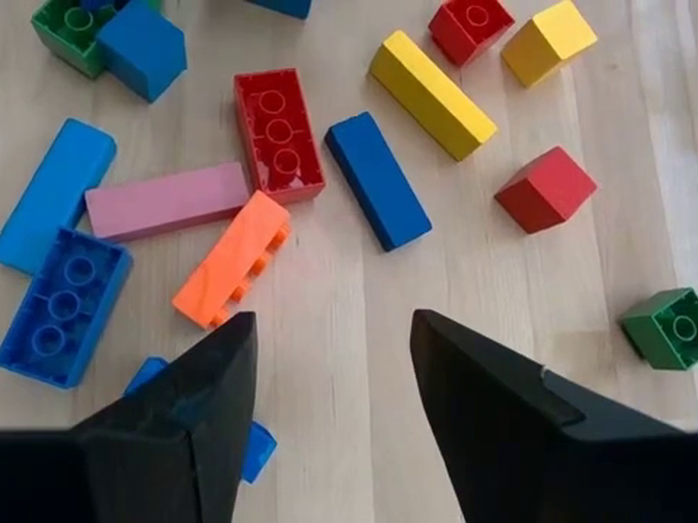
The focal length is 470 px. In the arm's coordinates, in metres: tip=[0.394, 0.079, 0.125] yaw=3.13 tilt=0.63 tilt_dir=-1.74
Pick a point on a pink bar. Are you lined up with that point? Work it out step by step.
Pink bar: pixel (137, 209)
Spot straight below the gripper: (279, 364)
Error right in the picture ~ -0.070 m
Error up in the picture ~ 0.070 m
Picture right, in the arm's axes = (cos(yaw), sin(yaw)) = (cos(3.13), sin(3.13)) = (-1.000, 0.012)
Picture up, in the arm's axes = (-sin(yaw), cos(yaw)) = (-0.012, -1.000)
Move = error right * picture right + error up * picture up = -0.070 * (-1.000, 0.012) + 0.070 * (-0.012, -1.000) = (0.069, -0.071) m
Target = tip + move = (0.394, 0.079) + (0.069, -0.071) = (0.463, 0.008) m
Length of the move = sqrt(0.069**2 + (-0.071)**2) = 0.099 m
Lined up (within 0.02 m)? 0.099 >= 0.02, so no
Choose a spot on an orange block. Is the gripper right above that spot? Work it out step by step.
Orange block: pixel (256, 233)
Spot straight below the gripper: (279, 364)
Error right in the picture ~ -0.014 m
Error up in the picture ~ 0.056 m
Picture right, in the arm's axes = (cos(yaw), sin(yaw)) = (cos(3.13), sin(3.13)) = (-1.000, 0.012)
Picture up, in the arm's axes = (-sin(yaw), cos(yaw)) = (-0.012, -1.000)
Move = error right * picture right + error up * picture up = -0.014 * (-1.000, 0.012) + 0.056 * (-0.012, -1.000) = (0.013, -0.056) m
Target = tip + move = (0.394, 0.079) + (0.013, -0.056) = (0.407, 0.023) m
Length of the move = sqrt(0.013**2 + (-0.056)**2) = 0.057 m
Lined up (within 0.02 m)? 0.057 >= 0.02, so no
